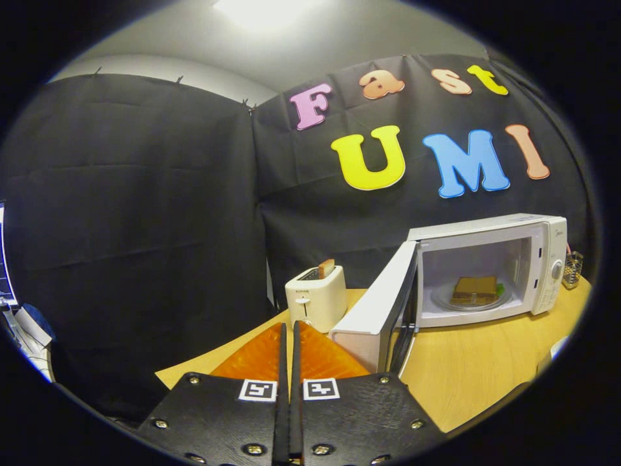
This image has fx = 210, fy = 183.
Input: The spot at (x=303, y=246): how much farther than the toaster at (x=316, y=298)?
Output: 0.512 meters
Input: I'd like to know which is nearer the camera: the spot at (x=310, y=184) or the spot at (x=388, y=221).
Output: The spot at (x=388, y=221)
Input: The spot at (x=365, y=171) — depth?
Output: 0.861 meters
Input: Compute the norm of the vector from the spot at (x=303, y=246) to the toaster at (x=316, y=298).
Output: 0.528 meters
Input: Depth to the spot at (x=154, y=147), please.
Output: 0.639 meters
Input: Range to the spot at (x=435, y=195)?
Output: 0.722 meters
